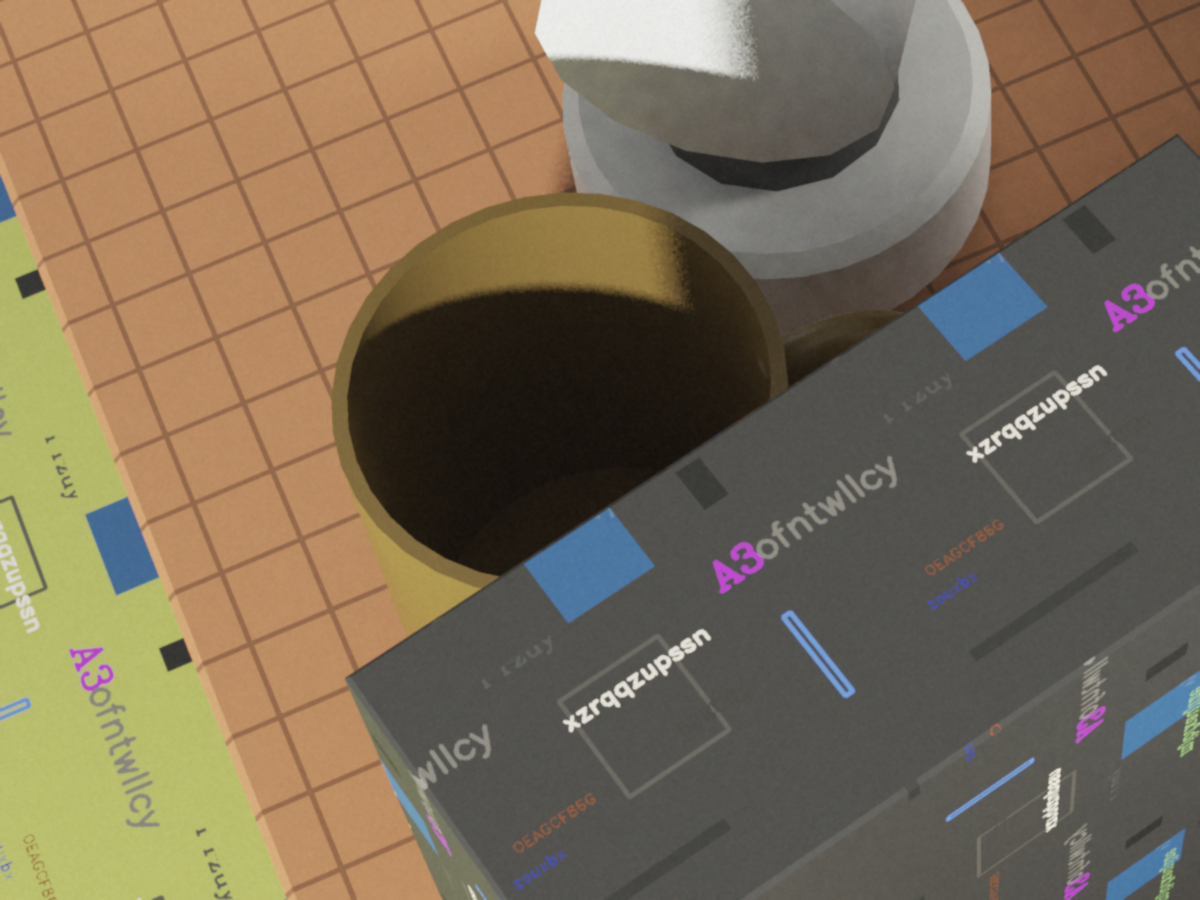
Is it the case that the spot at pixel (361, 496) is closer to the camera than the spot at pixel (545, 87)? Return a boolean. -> True
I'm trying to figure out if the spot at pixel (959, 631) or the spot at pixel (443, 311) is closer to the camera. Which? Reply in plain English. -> Looking at the spot at pixel (959, 631) and the spot at pixel (443, 311), the camera sits closer to the spot at pixel (959, 631).
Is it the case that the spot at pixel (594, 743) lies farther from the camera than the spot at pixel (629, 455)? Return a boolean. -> False
